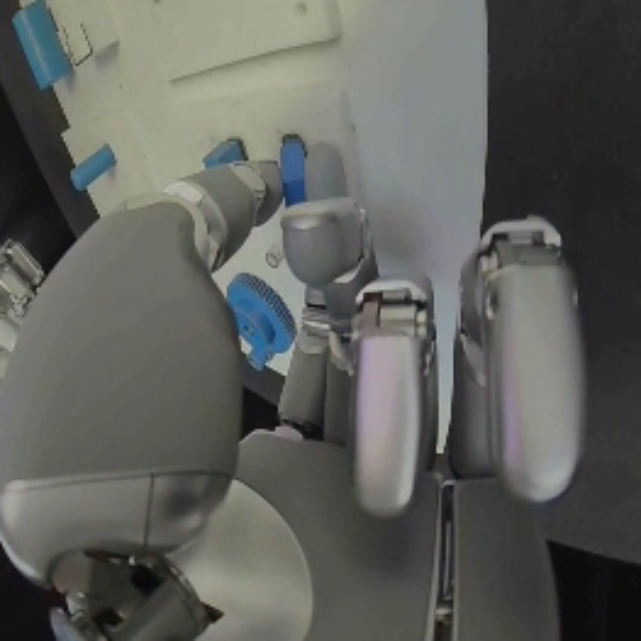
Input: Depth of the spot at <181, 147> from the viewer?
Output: 0.177 m
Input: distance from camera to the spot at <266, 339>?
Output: 0.236 m
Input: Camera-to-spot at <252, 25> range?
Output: 0.104 m
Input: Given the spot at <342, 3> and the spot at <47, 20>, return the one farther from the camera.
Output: the spot at <47, 20>
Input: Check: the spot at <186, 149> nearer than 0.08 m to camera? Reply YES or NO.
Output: NO
